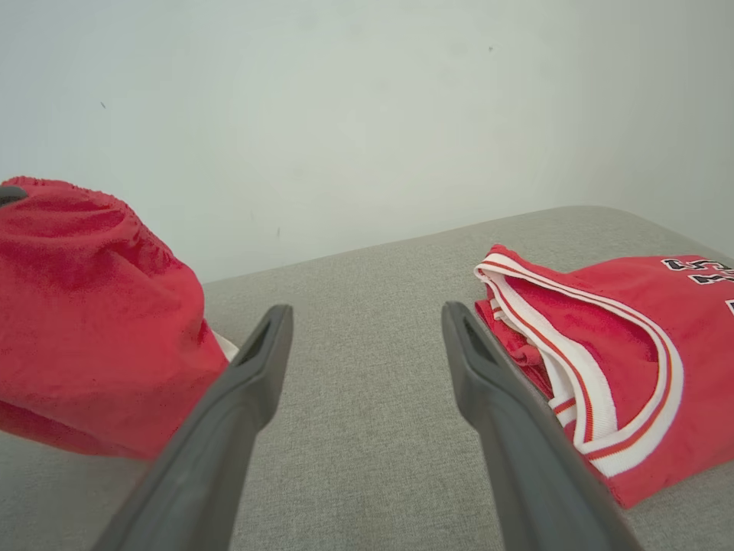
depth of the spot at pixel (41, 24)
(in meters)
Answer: 0.528 meters.
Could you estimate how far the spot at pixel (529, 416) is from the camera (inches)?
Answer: 2.6 inches.
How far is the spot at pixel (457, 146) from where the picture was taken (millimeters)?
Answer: 596 millimeters.
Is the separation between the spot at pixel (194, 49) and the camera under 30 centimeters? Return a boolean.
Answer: False
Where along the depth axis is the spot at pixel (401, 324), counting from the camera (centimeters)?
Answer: 30.2 centimeters.
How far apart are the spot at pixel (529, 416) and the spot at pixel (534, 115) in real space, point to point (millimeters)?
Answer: 624 millimeters.
